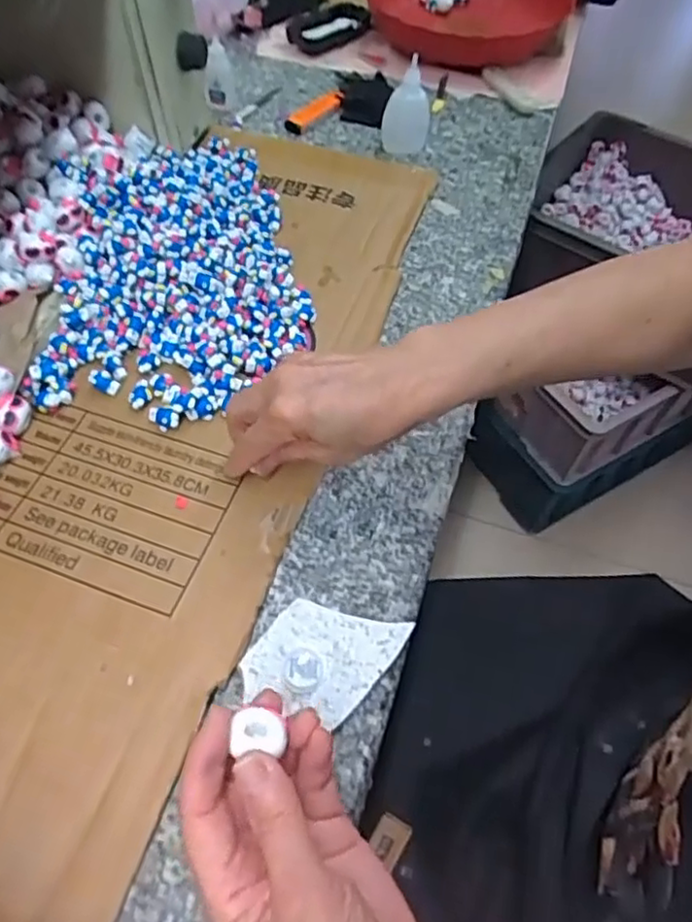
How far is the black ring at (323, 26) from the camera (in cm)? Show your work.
Opposite edges: (289, 43), (369, 12)
Actual span ≈ 10.8 cm
Span in the image = √((369 - 289)² + (43 - 12)²) = 86 px
Focal length ≈ 650 px
Distance from the camera = focal length · actual span / span in the image = 650 · 10.8 / 86 = 81.6 cm
